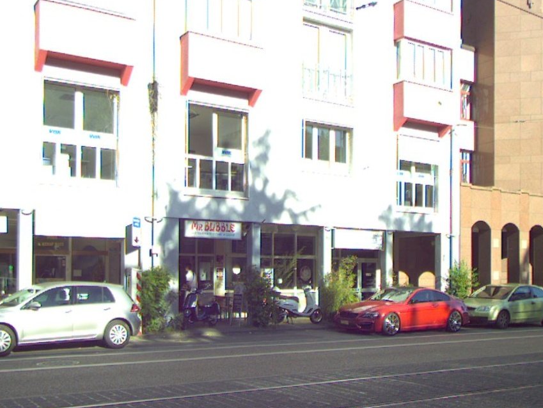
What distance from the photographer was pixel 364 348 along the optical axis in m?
14.0

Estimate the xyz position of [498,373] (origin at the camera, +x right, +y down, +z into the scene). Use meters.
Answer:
(3.37, 2.44, 9.62)

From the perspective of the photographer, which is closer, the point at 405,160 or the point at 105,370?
the point at 105,370

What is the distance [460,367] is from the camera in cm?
1002

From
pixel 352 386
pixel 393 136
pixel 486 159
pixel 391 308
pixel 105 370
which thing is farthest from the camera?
pixel 486 159

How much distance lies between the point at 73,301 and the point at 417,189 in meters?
16.3

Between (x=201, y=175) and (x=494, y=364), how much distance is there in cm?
1113

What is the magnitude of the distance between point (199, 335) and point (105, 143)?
5.57 meters

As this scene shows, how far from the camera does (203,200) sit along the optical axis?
18284 millimetres

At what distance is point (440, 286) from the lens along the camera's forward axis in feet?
78.7

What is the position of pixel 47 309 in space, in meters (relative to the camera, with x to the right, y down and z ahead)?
(-4.76, 2.14, 12.87)

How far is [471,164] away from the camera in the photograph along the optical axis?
107ft

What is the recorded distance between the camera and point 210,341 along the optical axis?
50.3ft

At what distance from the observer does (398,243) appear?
2901cm

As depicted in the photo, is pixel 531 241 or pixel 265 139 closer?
pixel 265 139

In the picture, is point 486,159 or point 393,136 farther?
point 486,159

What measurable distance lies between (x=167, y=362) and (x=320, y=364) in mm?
2761

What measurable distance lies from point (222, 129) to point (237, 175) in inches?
106

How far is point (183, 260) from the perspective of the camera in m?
23.6

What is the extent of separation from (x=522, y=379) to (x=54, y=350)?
9.16 m

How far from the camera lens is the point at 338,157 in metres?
22.1

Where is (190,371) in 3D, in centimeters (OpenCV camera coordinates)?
(-132, 261, 995)

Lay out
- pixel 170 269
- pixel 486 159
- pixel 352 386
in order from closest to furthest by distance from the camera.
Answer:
pixel 352 386, pixel 170 269, pixel 486 159
